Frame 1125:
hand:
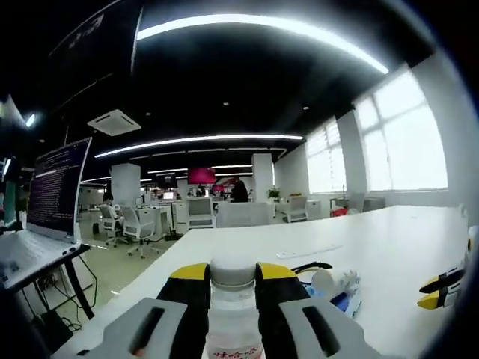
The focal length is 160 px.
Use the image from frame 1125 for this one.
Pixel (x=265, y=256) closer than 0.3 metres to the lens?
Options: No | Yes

No

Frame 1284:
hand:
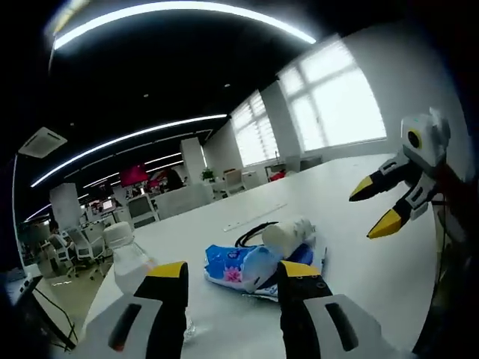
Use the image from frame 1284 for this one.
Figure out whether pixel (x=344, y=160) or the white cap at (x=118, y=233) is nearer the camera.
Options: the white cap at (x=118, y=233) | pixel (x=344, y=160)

the white cap at (x=118, y=233)

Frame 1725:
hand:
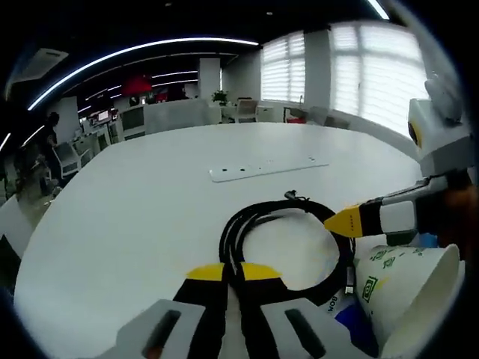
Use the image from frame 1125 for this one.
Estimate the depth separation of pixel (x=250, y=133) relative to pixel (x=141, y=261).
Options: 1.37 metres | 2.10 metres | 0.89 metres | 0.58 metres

2.10 metres

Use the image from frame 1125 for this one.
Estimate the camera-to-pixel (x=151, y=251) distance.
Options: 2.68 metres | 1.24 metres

2.68 metres

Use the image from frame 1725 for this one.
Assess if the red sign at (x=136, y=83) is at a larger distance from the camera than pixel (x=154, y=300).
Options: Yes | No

Yes

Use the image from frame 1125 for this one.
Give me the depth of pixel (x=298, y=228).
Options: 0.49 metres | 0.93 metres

0.93 metres

